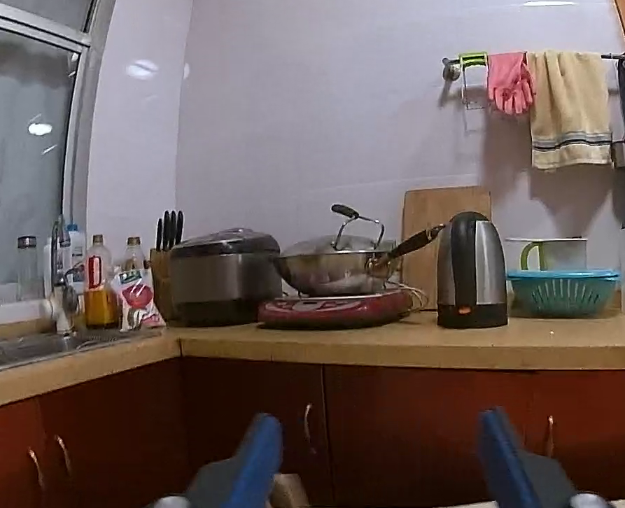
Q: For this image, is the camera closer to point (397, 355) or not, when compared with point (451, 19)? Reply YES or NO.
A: YES
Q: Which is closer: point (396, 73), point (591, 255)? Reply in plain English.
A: That's point (591, 255).
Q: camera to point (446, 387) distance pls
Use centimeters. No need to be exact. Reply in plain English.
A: 65 centimetres, roughly.
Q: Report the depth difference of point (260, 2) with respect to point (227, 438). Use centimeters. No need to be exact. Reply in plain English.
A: It's 71 centimetres deeper.
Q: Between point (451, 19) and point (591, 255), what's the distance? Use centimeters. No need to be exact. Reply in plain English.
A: ~88 centimetres
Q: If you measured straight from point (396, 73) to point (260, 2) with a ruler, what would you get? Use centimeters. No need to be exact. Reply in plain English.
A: About 75 centimetres apart.
